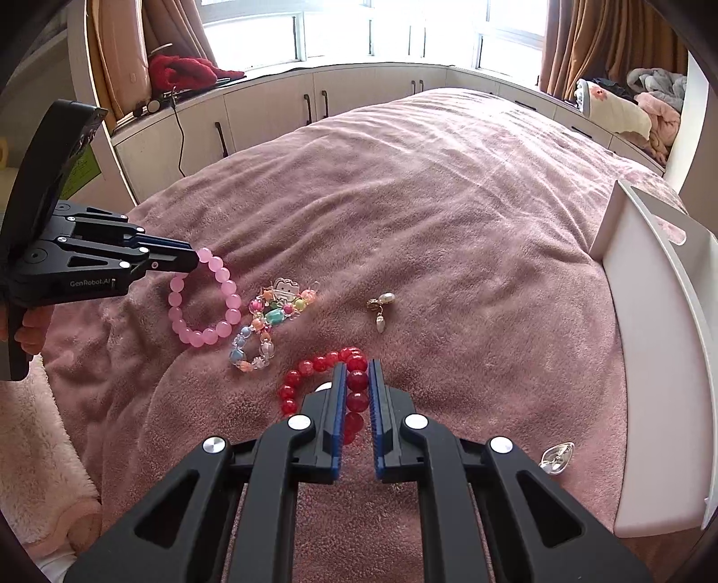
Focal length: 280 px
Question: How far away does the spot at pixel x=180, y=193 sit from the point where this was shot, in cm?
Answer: 28.6 cm

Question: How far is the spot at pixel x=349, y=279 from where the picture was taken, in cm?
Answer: 20.1 cm

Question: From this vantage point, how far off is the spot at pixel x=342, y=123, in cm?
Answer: 39.2 cm

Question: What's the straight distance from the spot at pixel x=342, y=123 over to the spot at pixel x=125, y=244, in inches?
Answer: 15.0 in

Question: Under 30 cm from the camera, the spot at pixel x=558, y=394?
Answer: yes

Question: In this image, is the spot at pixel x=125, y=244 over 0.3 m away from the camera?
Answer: no

